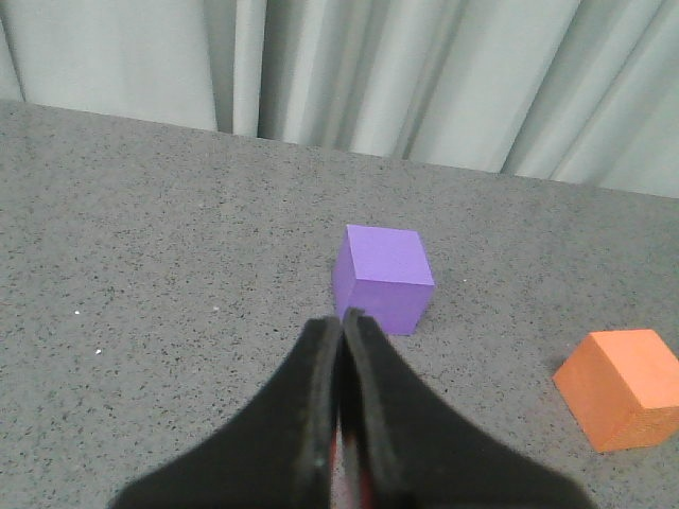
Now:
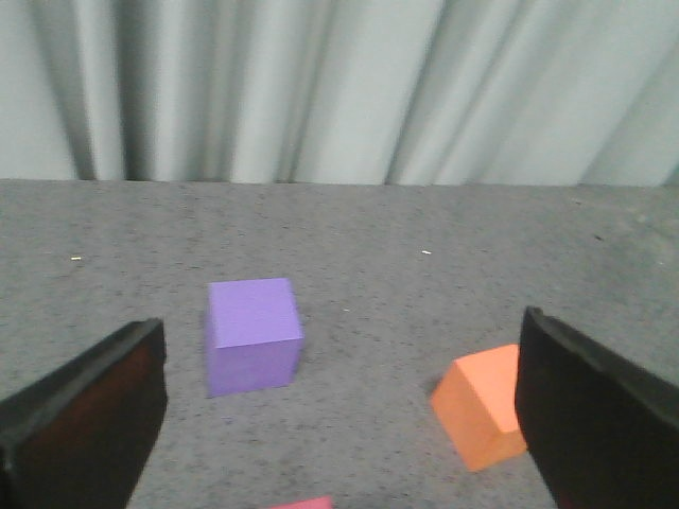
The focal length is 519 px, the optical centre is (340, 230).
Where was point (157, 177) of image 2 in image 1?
[286, 140]
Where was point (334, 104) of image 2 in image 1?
[466, 85]
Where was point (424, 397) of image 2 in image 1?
[547, 372]
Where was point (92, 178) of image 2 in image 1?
[231, 132]
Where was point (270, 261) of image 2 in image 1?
[391, 225]
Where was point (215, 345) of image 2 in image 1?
[353, 276]
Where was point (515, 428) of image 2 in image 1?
[658, 407]
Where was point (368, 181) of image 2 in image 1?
[485, 168]
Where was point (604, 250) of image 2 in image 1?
out of view
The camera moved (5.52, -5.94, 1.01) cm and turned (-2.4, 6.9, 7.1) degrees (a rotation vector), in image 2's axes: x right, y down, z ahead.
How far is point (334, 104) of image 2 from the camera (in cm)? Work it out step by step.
In image 1: (466, 85)
Lens distortion: small
With the camera's turn undone = (466, 85) rotated by (2.4, -6.9, -7.1) degrees = (383, 54)
Shift in y = 54 - 104 = -50 px
Pixels from centre = 54 - 230 = -176 px
Depth = (focal length * move down - pixels from centre * move ahead) / shift = (519 * (-5.94) - (-176) * 1.01) / (-50) = (-3082.86 - (-177.76)) / (-50) = -2905.1 / (-50) = 58.1 cm
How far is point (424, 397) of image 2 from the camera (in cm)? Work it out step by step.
In image 1: (547, 372)
Lens distortion: small
With the camera's turn undone = (547, 372) rotated by (2.4, -6.9, -7.1) degrees = (490, 322)
Shift in y = 322 - 397 = -75 px
Pixels from centre = 322 - 230 = 92 px
Depth = (focal length * move down - pixels from centre * move ahead) / shift = (519 * (-5.94) - 92 * 1.01) / (-75) = (-3082.86 - 92.92) / (-75) = -3175.78 / (-75) = 42.3 cm
